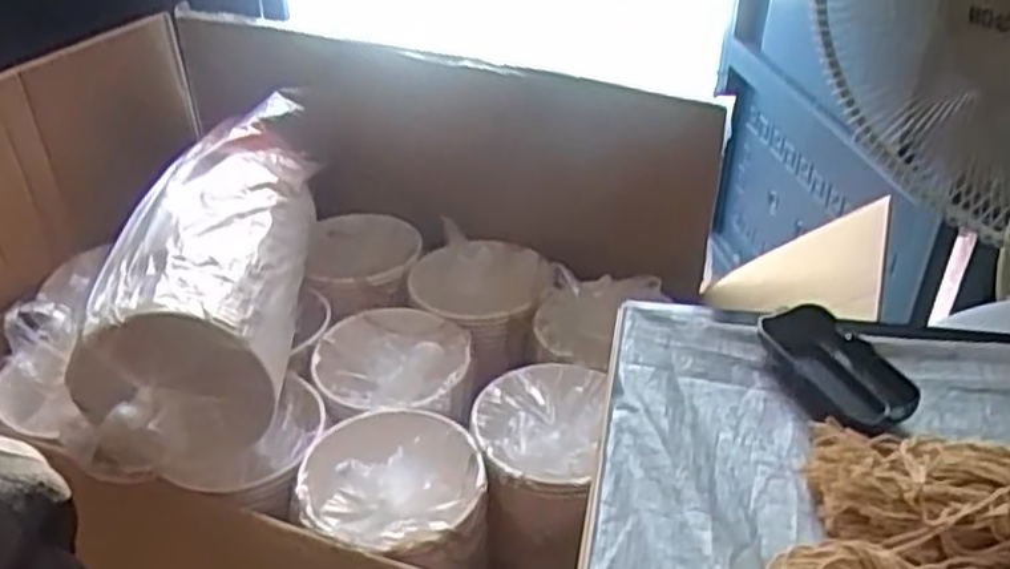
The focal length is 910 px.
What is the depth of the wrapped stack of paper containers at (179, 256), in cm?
82.7
